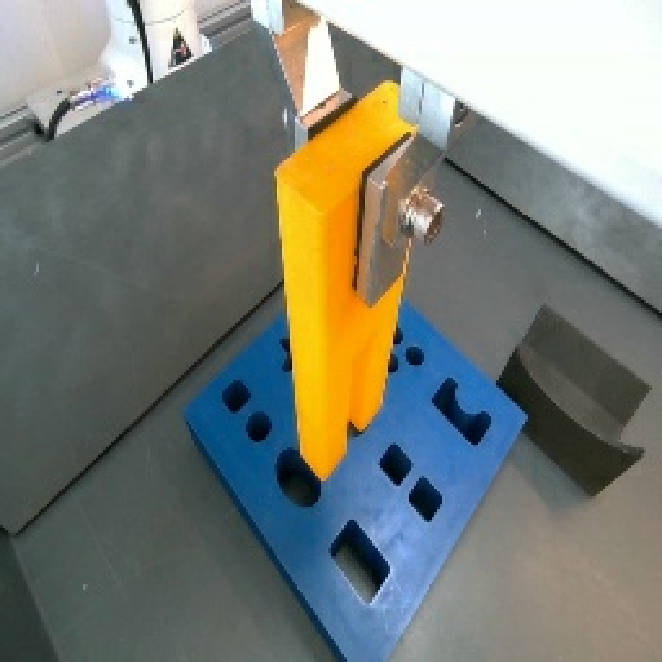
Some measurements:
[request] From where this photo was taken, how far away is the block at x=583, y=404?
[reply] Approximately 43 cm.
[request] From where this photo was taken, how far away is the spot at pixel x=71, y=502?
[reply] Approximately 38 cm.
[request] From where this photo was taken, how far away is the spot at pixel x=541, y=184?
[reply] Approximately 56 cm.
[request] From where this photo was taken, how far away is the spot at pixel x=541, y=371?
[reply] Approximately 45 cm.
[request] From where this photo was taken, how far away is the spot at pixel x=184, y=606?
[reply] Approximately 34 cm.
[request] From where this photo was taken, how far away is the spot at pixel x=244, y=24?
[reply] Approximately 80 cm.
